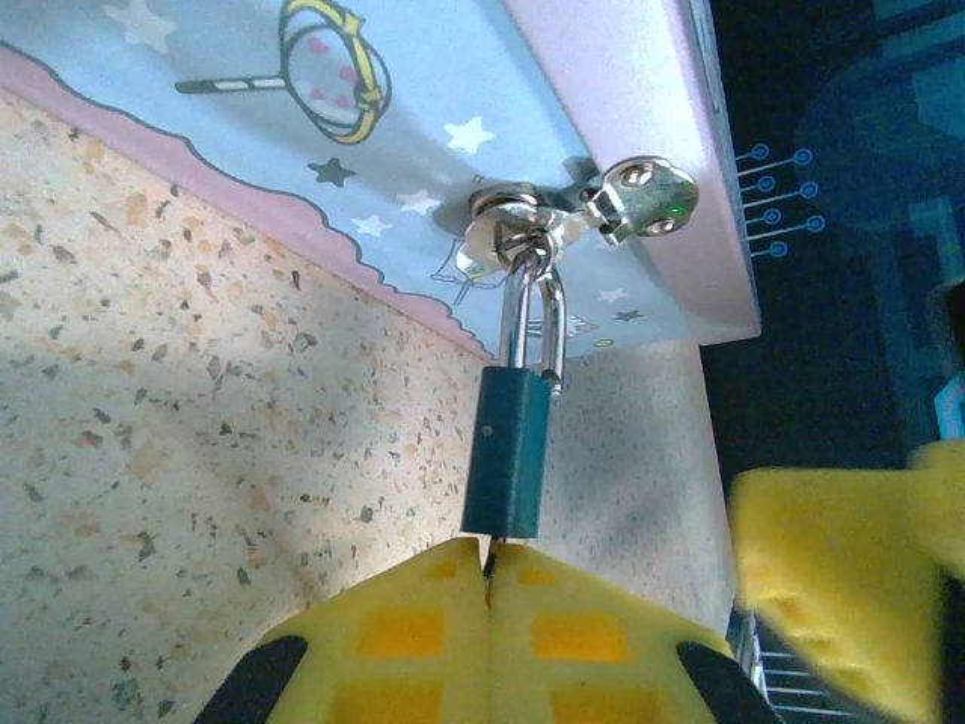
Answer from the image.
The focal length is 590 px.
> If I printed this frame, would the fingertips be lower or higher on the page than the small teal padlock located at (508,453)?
In the frame, the fingertips appear lower than the small teal padlock located at (508,453).
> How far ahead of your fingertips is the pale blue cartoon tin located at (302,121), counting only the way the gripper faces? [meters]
0.013 m along the approach axis.
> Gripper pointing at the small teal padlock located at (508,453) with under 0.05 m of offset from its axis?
yes
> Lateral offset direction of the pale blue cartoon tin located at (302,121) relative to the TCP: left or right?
Left!
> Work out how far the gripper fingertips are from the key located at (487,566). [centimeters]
1.1 cm in a straight line.
